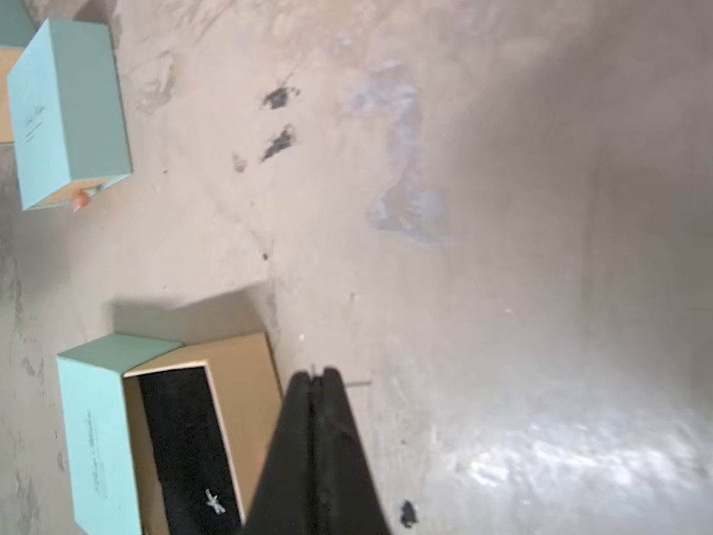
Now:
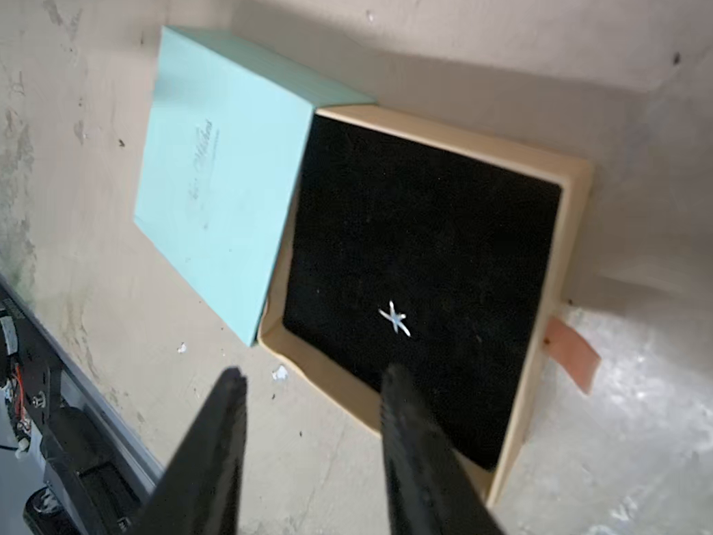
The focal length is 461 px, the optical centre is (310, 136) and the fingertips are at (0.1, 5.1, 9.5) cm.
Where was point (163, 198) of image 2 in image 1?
[84, 488]
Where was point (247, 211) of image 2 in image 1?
[118, 469]
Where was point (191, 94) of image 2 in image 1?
[77, 397]
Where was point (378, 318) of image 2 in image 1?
[207, 509]
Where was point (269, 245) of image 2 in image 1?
[132, 489]
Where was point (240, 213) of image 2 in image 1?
[115, 473]
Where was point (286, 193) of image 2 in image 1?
[128, 443]
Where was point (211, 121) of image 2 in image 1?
[89, 410]
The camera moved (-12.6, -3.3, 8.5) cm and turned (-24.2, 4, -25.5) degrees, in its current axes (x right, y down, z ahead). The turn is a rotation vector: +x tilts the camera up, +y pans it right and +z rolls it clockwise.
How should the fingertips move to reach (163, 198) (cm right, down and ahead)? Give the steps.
In image 1: (84, 488)
Lens distortion: small
Corrected for the turn = (84, 488) rotated by (24.2, -4, 25.5) degrees = (4, 142)
Shift in x = 4 - 163 = -159 px
Pixels from centre = 4 - 310 = -306 px
Depth = (focal length * move right - pixels from centre * move ahead) / shift = (461 * (-12.6) - (-306) * 8.5) / (-159) = (-5808.6 - (-2601)) / (-159) = -3207.6 / (-159) = 20.2 cm
Right of the camera = (x - centre x) * depth / focal length = (163 - 310) * 20.2 / 461 = -6.4 cm
Down from the camera = (y - centre y) * depth / focal length = (198 - 136) * 20.2 / 461 = 2.7 cm
From the fingertips = (right, down, depth) - fingertips = (-6.4, 2.7, 20.2) - (0.1, 5.1, 9.5) = (-6.5, -2.4, 10.7) cm
Would closing now pinch that exact spot? no
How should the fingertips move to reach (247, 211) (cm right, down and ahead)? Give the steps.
In image 1: (118, 469)
Lens distortion: small
Corrected for the turn = (118, 469) rotated by (24.2, -4, 25.5) degrees = (38, 141)
Shift in x = 38 - 247 = -209 px
Pixels from centre = 38 - 310 = -272 px
Depth = (focal length * move right - pixels from centre * move ahead) / shift = (461 * (-12.6) - (-272) * 8.5) / (-209) = (-5808.6 - (-2312)) / (-209) = -3496.6 / (-209) = 16.7 cm
Right of the camera = (x - centre x) * depth / focal length = (247 - 310) * 16.7 / 461 = -2.3 cm
Down from the camera = (y - centre y) * depth / focal length = (211 - 136) * 16.7 / 461 = 2.7 cm
From the fingertips = (right, down, depth) - fingertips = (-2.3, 2.7, 16.7) - (0.1, 5.1, 9.5) = (-2.4, -2.4, 7.2) cm
Would closing now pinch that exact spot? no
